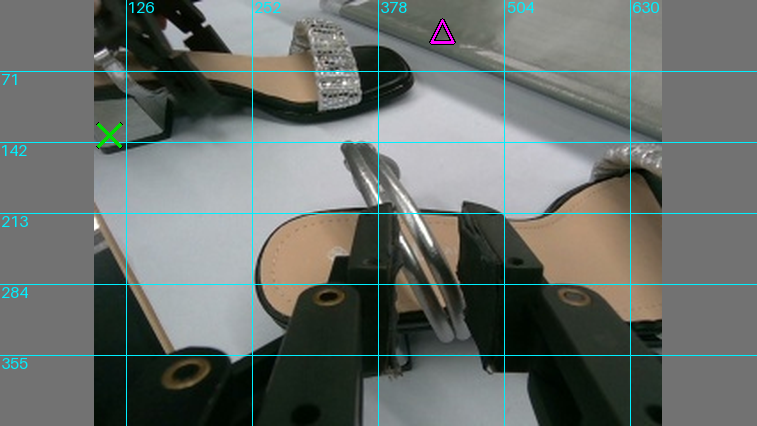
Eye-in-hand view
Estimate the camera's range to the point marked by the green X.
29.1 cm.
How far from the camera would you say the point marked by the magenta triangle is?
36.0 cm.
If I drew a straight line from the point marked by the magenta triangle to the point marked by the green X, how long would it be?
29.1 cm.
